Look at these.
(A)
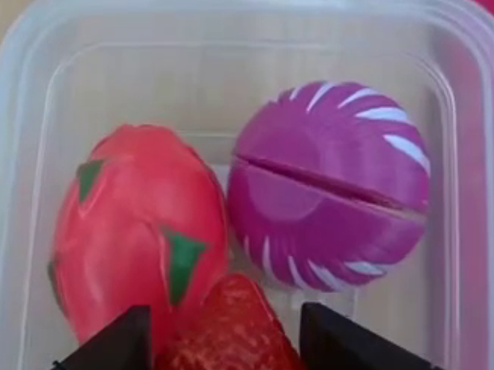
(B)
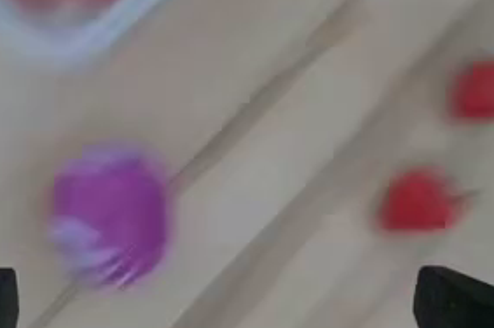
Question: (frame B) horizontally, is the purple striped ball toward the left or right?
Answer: left

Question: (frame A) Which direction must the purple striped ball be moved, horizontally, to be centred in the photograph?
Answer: left

